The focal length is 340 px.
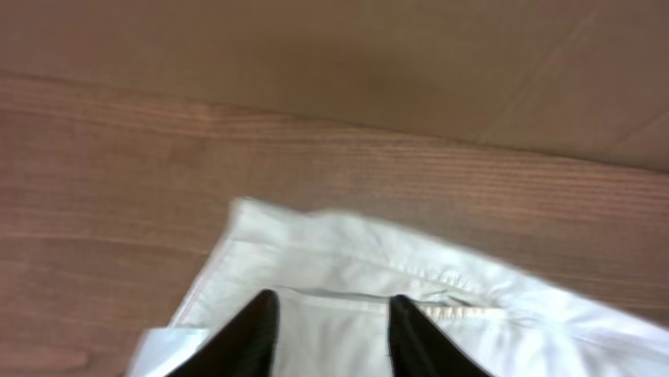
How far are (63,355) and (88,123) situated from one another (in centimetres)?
22.6

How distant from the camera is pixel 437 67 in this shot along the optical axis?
28.4 centimetres

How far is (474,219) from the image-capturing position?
13.29 inches

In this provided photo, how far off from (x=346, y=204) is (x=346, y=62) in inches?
5.17

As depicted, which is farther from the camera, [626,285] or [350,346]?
[626,285]

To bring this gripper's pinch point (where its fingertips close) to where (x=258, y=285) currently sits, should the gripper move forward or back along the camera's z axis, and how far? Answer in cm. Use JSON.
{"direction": "forward", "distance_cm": 20.0}

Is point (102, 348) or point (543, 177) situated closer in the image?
point (102, 348)

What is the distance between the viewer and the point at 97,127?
1.161ft

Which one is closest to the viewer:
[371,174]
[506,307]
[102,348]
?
[102,348]

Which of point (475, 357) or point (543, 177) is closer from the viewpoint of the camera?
point (475, 357)

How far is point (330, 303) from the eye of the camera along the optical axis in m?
0.293

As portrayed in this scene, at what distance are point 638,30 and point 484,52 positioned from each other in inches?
3.92

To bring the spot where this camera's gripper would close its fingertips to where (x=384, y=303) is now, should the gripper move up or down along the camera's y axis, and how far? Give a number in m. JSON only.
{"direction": "down", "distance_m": 0.065}

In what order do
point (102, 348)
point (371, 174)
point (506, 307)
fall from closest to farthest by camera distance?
point (102, 348) → point (506, 307) → point (371, 174)

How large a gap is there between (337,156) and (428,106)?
104 mm

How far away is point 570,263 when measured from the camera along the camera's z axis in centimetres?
32.4

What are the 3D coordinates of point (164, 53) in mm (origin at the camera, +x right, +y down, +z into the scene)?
(-157, -124, 309)

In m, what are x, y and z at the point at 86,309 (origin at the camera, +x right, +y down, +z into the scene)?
(-0.206, 0.099, 0.277)

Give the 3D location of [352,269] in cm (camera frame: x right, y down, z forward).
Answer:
(1.5, 7.2, 30.7)

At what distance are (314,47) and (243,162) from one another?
0.136 meters

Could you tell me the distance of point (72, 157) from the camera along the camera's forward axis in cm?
33.7

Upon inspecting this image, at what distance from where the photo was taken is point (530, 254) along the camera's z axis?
1.066 feet

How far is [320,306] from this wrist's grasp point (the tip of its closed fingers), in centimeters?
20.7

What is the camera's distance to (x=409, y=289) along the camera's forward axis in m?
0.303

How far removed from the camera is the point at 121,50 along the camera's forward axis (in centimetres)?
31.2

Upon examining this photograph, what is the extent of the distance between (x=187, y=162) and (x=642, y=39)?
39.2 centimetres

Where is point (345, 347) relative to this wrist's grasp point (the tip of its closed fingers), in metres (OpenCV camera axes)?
(0.009, 0.096, 0.183)
